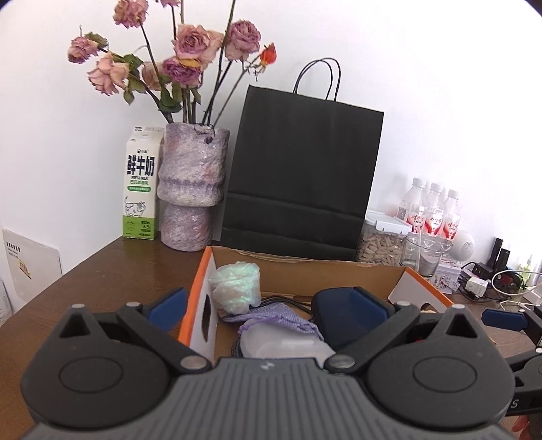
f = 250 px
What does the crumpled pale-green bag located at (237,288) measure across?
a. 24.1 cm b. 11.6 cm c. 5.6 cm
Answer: c
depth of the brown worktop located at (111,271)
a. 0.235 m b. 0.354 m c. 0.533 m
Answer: b
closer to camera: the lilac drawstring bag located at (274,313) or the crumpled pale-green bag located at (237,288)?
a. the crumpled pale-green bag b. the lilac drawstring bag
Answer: b
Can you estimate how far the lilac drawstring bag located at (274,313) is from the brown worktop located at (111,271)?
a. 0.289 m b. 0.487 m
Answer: a
